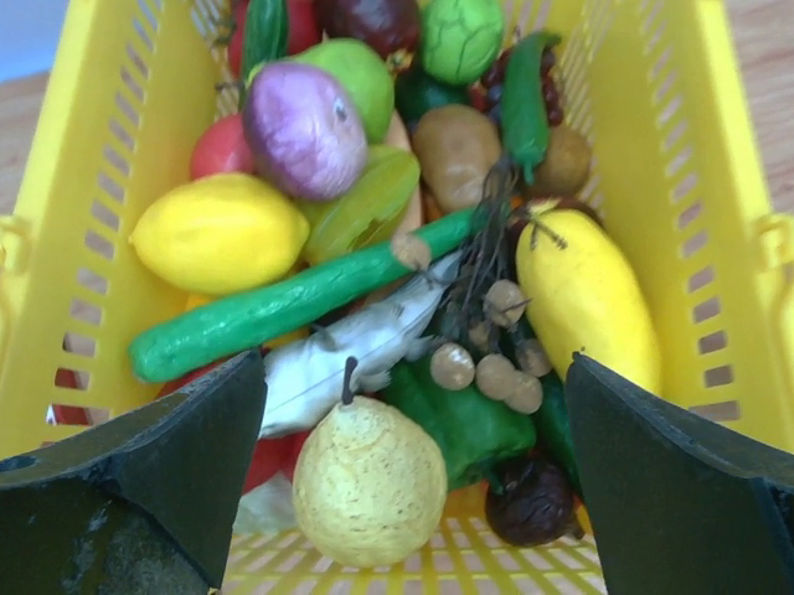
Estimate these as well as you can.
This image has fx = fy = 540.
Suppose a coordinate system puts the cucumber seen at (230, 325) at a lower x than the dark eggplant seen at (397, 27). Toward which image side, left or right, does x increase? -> right
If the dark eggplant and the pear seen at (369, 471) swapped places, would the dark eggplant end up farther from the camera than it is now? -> no
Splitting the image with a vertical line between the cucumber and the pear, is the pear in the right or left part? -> right
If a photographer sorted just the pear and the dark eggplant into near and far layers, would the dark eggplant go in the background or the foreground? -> the background
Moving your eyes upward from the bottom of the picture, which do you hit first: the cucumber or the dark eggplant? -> the cucumber
